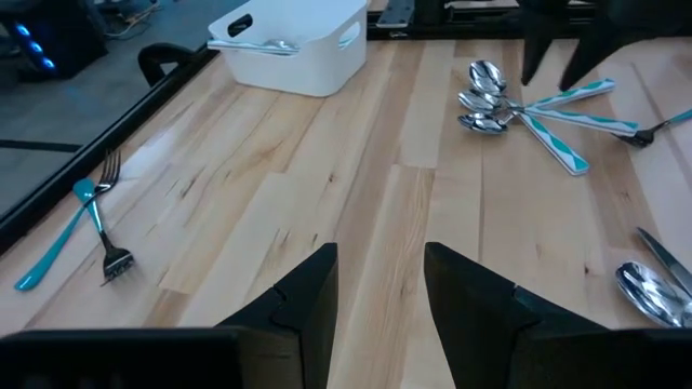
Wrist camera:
Input: I'm trying to tell which is farther from the camera, the surface at 513,37 or the surface at 29,313.
Output: the surface at 513,37
Input: Tell me the distance from the camera to the surface at 522,247.
Output: roughly 0.281 m
Input: the surface at 48,132 vs the surface at 167,305, which is further away
Output: the surface at 48,132
